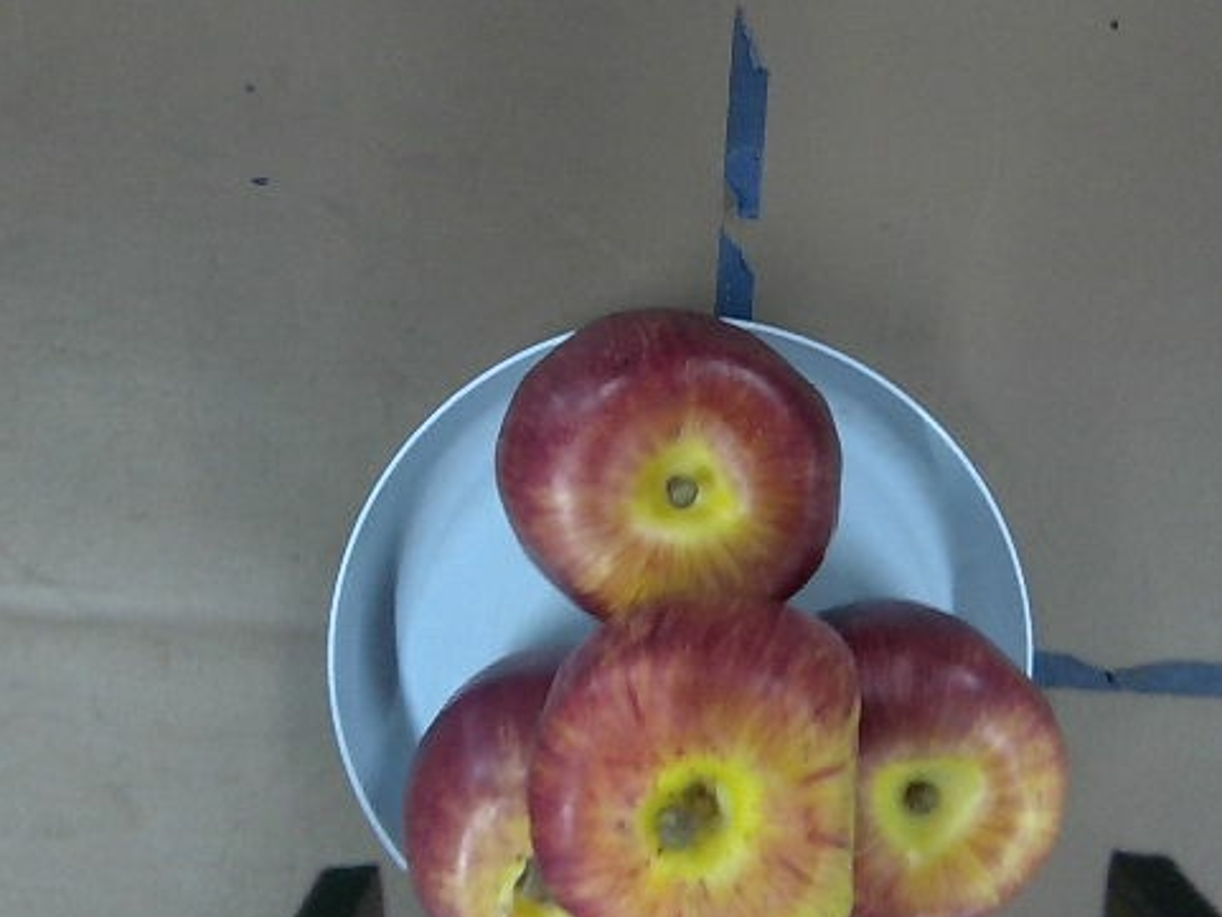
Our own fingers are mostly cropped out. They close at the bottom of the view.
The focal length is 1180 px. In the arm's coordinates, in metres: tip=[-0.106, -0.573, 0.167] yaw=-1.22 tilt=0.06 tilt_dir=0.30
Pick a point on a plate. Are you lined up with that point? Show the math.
Plate: pixel (438, 590)
Going straight down, the gripper lands at: (722, 795)
Gap right in the image ≈ -0.070 m
Gap up in the image ≈ 0.017 m
Image right, in the arm's axes = (cos(yaw), sin(yaw)) = (cos(-1.22), sin(-1.22)) = (0.344, -0.939)
Image up, in the arm's axes = (-sin(yaw), cos(yaw)) = (0.939, 0.344)
Move = gap right · image right + gap up · image up = -0.070 · (0.344, -0.939) + 0.017 · (0.939, 0.344) = (-0.008, 0.072) m
Target = tip + move = (-0.106, -0.573) + (-0.008, 0.072) = (-0.114, -0.501) m
Distance to move = √((-0.008)² + 0.072²) = 0.072 m
Lined up (within 0.02 m)? 0.072 ≥ 0.02, so no
